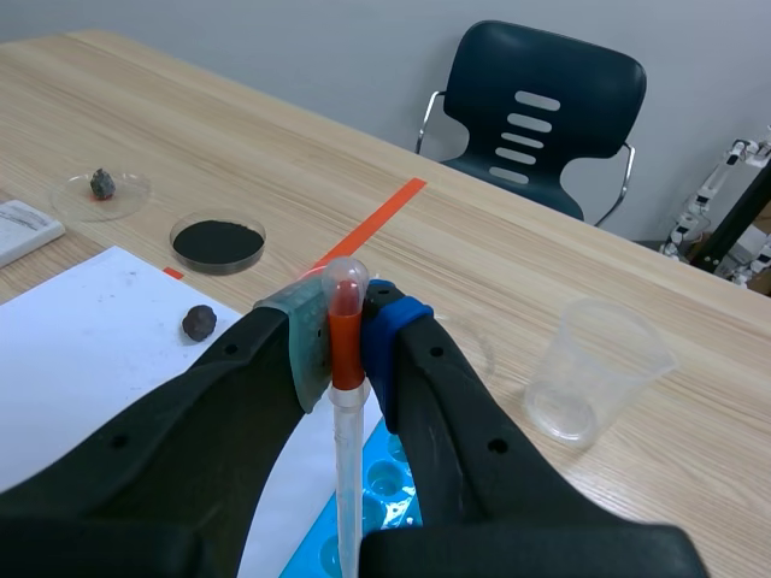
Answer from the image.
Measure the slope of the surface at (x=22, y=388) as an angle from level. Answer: 0°
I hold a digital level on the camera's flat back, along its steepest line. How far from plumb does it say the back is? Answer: 42°
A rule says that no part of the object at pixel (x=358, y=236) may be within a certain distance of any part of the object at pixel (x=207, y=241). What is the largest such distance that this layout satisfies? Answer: 5.2 cm
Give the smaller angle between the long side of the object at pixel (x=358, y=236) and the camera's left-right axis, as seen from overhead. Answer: 60°
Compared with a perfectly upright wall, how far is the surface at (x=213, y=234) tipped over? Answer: 88°
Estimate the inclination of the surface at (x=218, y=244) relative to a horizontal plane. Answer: 2°
